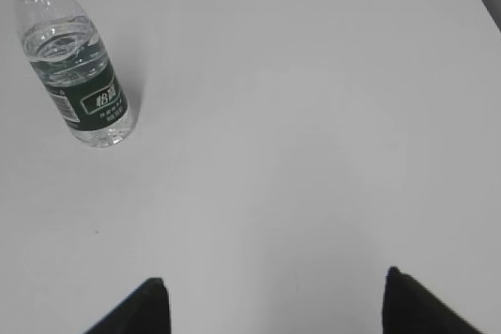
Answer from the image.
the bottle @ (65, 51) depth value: 37 centimeters
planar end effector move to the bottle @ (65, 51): left: 16 centimeters, up: 3 centimeters
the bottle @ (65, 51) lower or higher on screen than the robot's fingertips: higher
